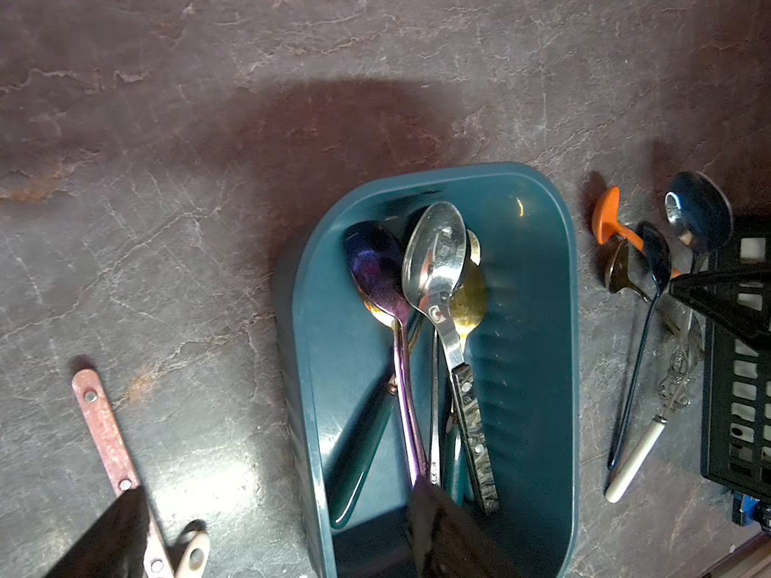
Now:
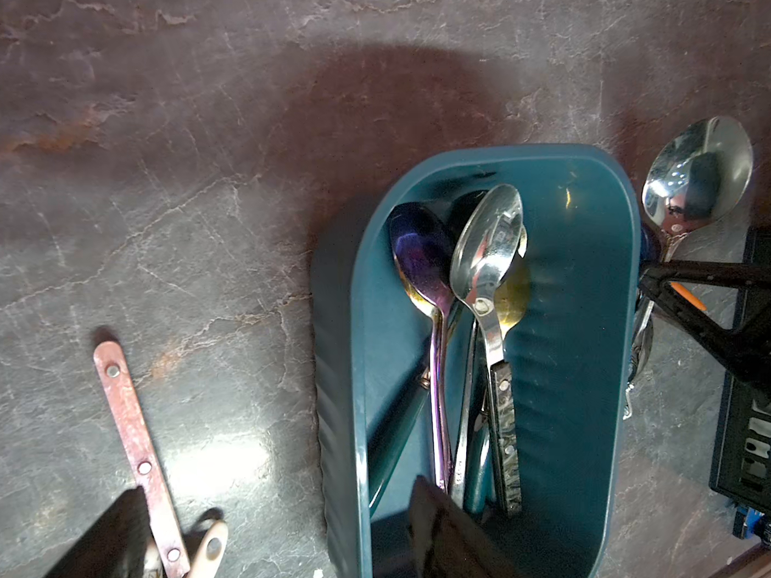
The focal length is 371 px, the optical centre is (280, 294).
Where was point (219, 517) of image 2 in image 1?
[202, 528]
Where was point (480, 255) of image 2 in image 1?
[426, 268]
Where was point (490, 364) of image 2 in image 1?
[451, 367]
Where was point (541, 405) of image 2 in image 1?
[510, 404]
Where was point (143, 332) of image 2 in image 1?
[118, 359]
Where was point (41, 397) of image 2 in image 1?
[26, 424]
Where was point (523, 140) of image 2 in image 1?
[469, 155]
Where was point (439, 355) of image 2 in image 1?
[403, 362]
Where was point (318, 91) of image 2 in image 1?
[269, 128]
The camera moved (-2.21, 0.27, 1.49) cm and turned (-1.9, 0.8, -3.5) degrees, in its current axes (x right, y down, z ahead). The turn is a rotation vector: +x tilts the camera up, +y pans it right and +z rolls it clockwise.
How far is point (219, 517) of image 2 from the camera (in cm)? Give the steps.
In image 1: (202, 528)
Lens distortion: small, but non-square pixels can throw off triangulation
Depth by eye ≈ 19.9 cm
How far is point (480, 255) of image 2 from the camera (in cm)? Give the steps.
In image 1: (426, 268)
Lens distortion: small
Without the rotation = (426, 268) rotated by (1.9, -0.8, 3.5) degrees = (422, 265)
Shift in x = 422 - 480 = -58 px
Pixels from centre = 422 - 280 = 142 px
Depth = (focal length * move right - pixels from centre * move ahead) / shift = (371 * (-2.21) - 142 * 1.49) / (-58) = (-819.91 - 211.58) / (-58) = -1031.49 / (-58) = 17.8 cm
